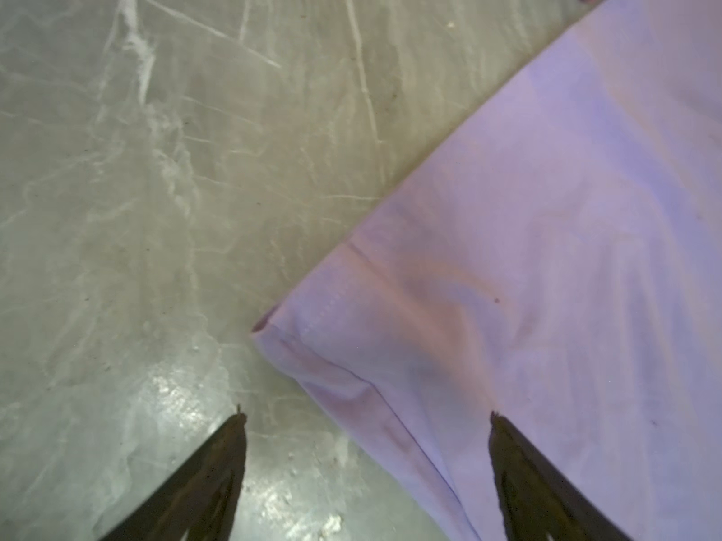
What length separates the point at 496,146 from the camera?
16.7cm

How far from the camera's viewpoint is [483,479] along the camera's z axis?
0.151 m

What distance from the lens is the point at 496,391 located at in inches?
6.12

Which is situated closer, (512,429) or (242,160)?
(512,429)

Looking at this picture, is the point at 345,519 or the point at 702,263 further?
the point at 702,263

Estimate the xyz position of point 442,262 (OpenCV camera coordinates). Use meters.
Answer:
(0.042, -0.004, 0.156)

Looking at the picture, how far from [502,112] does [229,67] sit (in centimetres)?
14.6

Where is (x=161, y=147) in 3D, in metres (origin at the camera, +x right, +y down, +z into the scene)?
(-0.090, -0.052, 0.135)

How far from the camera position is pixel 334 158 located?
0.491 feet

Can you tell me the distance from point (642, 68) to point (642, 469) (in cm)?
23.0

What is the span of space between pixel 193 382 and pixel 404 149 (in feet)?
0.468

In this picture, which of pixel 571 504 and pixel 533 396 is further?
pixel 533 396

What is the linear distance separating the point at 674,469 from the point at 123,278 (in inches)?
11.70

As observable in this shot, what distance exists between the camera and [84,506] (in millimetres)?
120

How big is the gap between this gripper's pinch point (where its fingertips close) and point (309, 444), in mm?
53

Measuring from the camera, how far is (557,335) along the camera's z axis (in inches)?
6.45

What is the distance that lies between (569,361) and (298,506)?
0.152m

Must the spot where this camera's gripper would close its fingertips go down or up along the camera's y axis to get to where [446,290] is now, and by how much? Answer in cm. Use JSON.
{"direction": "up", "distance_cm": 3.9}

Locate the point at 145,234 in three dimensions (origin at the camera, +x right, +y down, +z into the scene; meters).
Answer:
(-0.094, -0.015, 0.131)

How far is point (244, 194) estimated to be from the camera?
0.460 feet

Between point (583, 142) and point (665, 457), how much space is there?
0.571 ft

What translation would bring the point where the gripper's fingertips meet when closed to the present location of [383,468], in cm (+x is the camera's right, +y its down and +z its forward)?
(1.0, 3.8, 4.6)

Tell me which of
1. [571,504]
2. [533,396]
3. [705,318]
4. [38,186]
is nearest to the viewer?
[571,504]

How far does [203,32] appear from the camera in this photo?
142 mm

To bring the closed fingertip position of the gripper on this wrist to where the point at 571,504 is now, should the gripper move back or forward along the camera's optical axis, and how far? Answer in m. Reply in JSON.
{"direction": "back", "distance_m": 0.035}

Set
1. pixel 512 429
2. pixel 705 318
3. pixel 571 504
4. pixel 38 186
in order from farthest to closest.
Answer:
pixel 705 318
pixel 38 186
pixel 512 429
pixel 571 504

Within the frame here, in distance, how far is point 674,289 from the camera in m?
0.182
